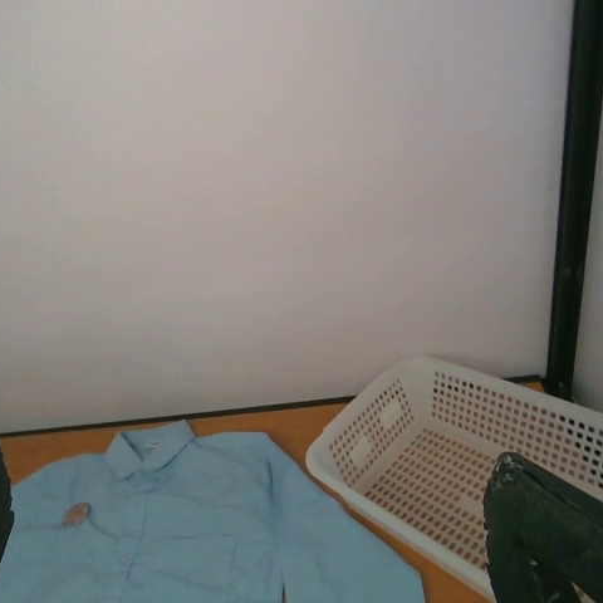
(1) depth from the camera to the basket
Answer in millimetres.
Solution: about 713 mm
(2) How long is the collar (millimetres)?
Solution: about 161 mm
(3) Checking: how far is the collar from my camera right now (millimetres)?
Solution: about 861 mm
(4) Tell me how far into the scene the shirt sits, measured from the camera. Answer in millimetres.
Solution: about 708 mm
